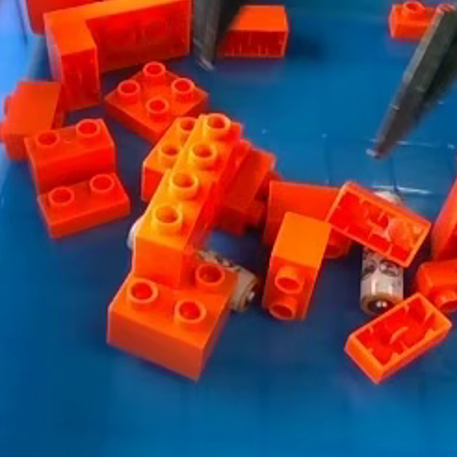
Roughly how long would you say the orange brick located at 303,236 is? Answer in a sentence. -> I'd say 3.3 cm.
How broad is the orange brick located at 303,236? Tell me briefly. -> Approximately 1.4 cm.
